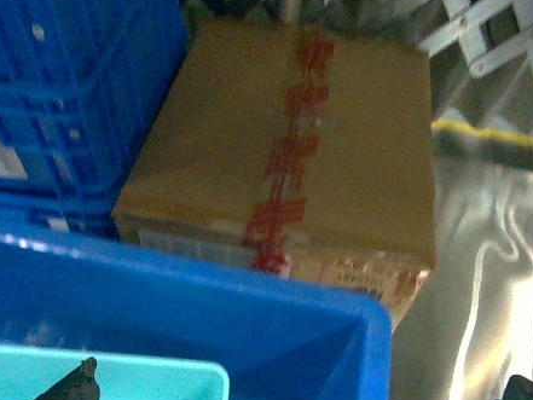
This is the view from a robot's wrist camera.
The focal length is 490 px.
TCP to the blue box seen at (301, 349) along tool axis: 20 cm
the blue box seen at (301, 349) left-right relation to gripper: right
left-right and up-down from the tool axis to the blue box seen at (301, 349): right 2 cm; down 15 cm
